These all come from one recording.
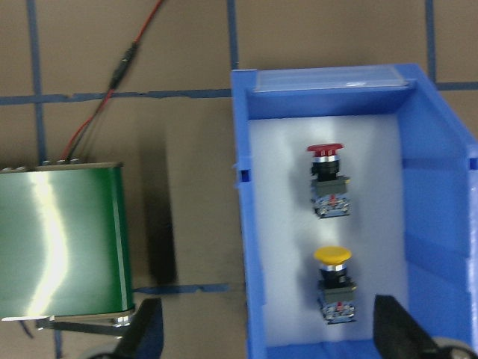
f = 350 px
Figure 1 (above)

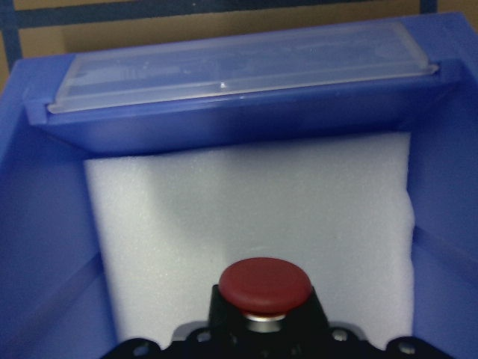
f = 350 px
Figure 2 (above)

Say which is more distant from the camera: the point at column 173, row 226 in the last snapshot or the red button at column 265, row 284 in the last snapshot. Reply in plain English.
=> It's the point at column 173, row 226 in the last snapshot.
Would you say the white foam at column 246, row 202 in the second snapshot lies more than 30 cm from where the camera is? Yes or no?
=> No.
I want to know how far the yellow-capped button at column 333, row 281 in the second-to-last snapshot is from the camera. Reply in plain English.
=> The depth is 38 cm.
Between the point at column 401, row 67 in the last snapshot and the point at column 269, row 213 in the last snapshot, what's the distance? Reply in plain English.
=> approx 9 cm
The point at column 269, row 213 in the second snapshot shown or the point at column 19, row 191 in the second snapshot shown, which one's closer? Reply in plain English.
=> The point at column 19, row 191 in the second snapshot shown is the nearer one.
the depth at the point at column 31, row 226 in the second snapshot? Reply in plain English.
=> 14 cm or so.
